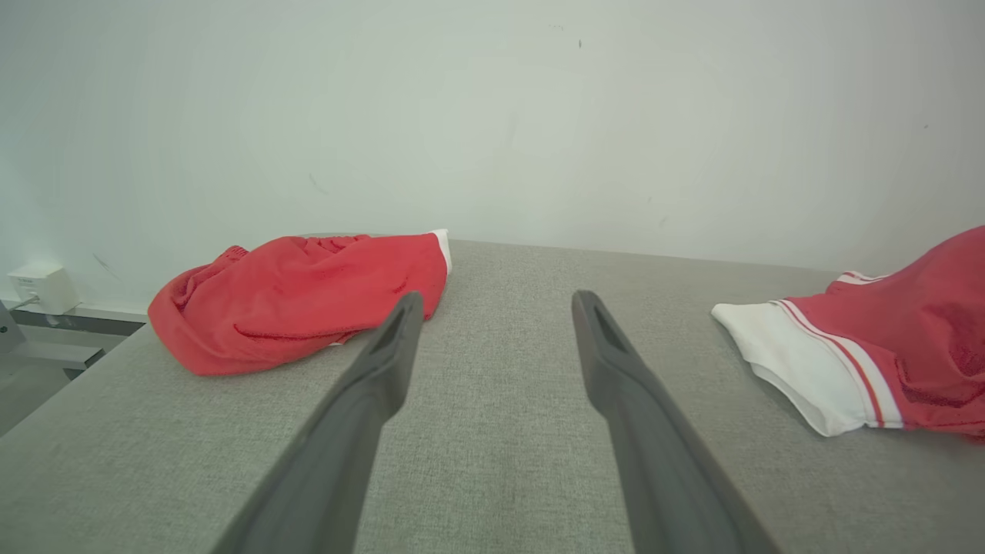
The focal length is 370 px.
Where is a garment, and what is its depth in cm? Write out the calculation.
Location: (282, 298)
Endpoints: (153, 326), (449, 270)
Apparent size = √((449 - 153)² + (326 - 270)²) = 301 px
Real size ≈ 22.5 cm
Depth = focal length × real size / apparent size = 370 × 22.5 / 301 = 27.7 cm
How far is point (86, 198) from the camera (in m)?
0.63
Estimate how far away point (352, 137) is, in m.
0.58
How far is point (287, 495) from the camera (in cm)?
5.6
